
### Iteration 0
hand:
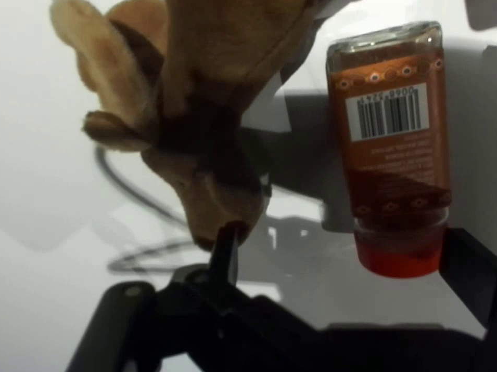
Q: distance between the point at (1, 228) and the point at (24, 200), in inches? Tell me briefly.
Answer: Close to 1.3 inches.

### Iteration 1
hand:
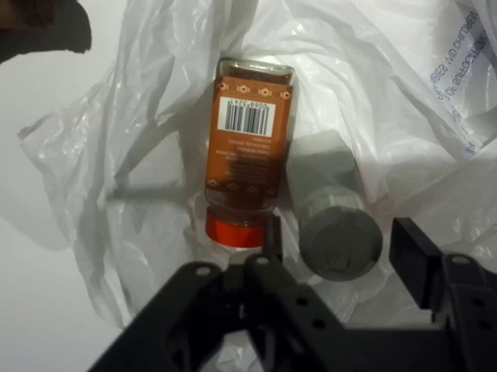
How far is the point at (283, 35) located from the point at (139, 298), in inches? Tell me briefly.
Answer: Looks like 6.8 inches.

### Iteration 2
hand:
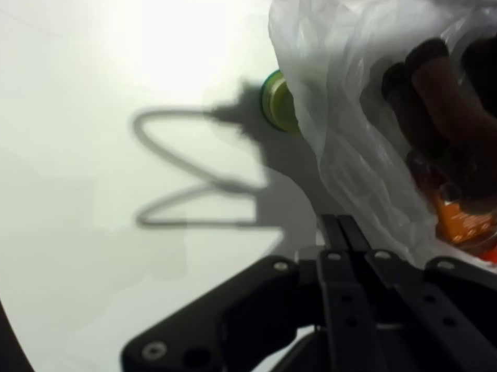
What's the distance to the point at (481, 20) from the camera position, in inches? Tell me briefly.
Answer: Estimated at 10.6 inches.
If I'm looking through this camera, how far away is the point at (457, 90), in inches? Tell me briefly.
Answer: Roughly 10.1 inches.
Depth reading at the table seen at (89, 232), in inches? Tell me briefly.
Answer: Roughly 13.6 inches from the viewpoint.
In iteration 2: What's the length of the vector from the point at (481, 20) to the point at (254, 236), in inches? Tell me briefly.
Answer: ~9.7 inches
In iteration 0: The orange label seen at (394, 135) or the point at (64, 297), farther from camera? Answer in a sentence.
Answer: The farther one is the point at (64, 297).
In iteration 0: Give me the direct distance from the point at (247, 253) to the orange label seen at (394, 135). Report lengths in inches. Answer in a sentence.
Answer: The distance is about 4.9 inches.
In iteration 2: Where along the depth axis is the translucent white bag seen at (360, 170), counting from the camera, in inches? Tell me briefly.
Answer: Approximately 10.4 inches.
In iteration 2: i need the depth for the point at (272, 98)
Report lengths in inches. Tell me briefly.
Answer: About 11.5 inches from the camera.
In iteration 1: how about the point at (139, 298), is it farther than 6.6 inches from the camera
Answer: Yes.
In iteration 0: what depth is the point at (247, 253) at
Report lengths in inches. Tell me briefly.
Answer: 9.4 inches.
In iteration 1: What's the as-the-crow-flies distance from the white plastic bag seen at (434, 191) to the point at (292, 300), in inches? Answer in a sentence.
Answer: I'd say 6.2 inches.
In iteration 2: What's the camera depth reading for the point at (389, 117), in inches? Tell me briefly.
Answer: Roughly 12.1 inches.
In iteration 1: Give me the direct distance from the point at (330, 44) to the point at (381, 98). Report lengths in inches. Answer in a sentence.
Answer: The distance is about 1.7 inches.
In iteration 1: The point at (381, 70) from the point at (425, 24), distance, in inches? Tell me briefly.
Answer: approx 1.3 inches
